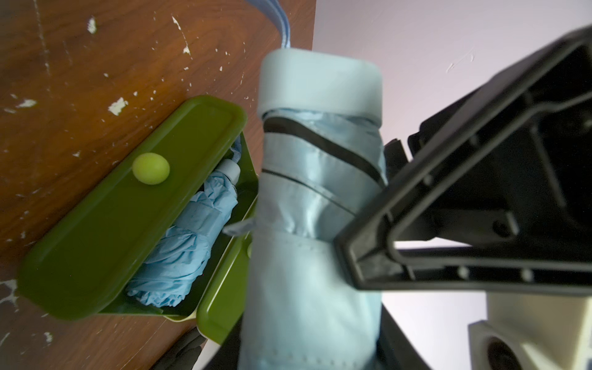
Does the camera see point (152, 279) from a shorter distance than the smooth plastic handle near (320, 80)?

no

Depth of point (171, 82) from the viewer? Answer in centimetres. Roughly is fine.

~22cm

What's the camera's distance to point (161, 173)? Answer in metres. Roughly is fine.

~0.17m

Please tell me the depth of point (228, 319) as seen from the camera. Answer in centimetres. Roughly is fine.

~8cm

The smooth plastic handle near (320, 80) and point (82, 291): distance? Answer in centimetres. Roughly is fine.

~19cm

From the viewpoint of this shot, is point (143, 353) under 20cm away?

no

